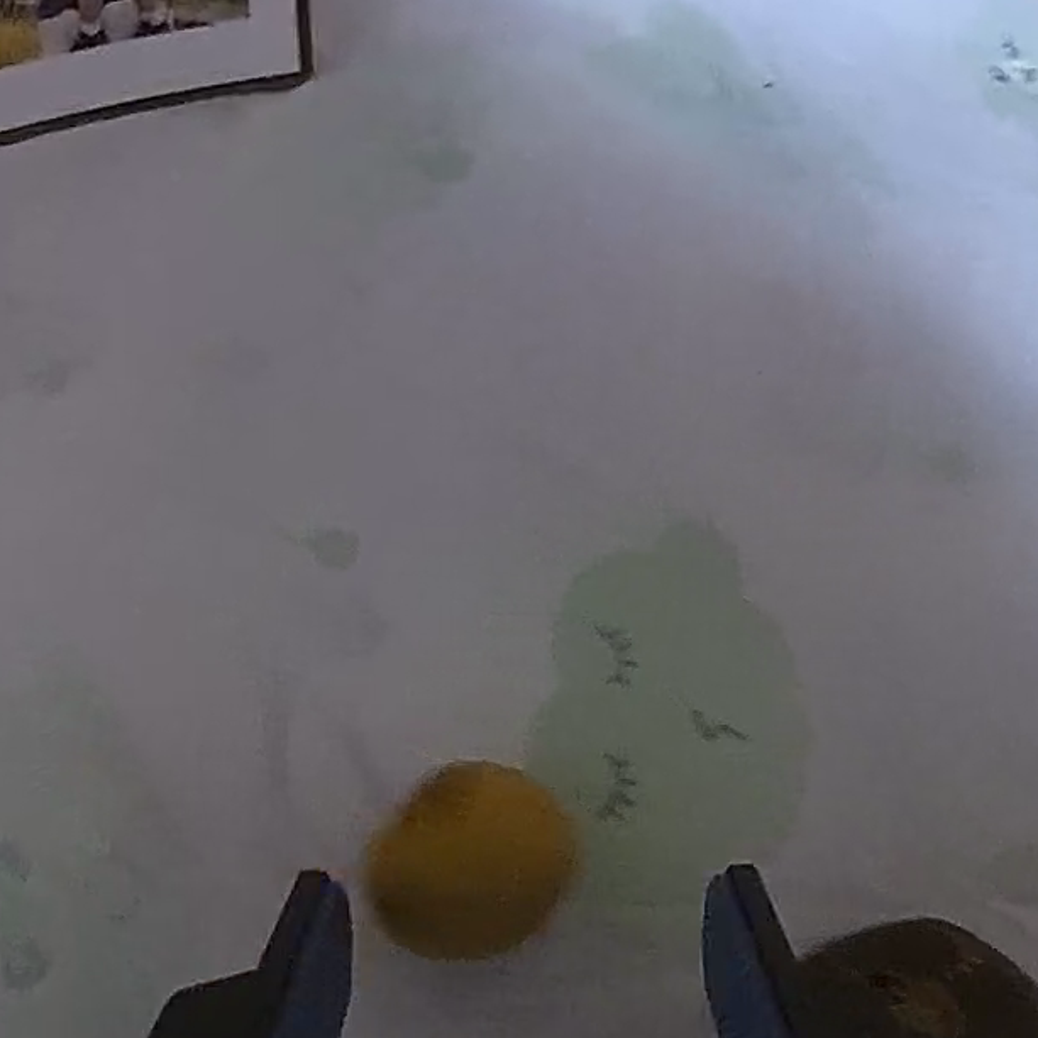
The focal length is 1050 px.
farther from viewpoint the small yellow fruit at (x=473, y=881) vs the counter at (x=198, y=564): the counter
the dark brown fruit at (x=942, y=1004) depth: 12.1 cm
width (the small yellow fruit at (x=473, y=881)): 3.0 cm
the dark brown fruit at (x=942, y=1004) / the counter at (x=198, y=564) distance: 12.8 cm
